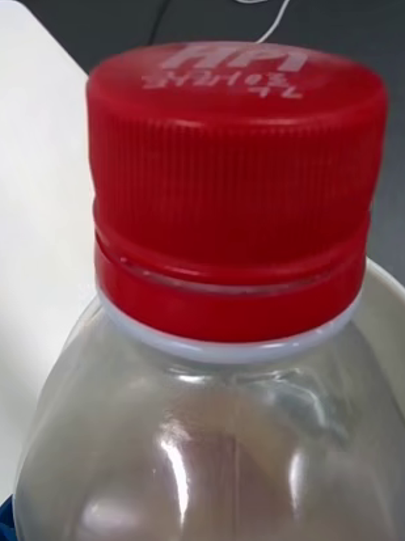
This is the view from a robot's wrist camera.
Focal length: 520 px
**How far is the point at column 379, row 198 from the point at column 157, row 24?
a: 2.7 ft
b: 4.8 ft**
a

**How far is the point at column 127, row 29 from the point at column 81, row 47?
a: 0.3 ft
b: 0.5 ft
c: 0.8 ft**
b

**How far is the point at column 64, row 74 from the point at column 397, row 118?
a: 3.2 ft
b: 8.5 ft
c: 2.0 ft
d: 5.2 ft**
a

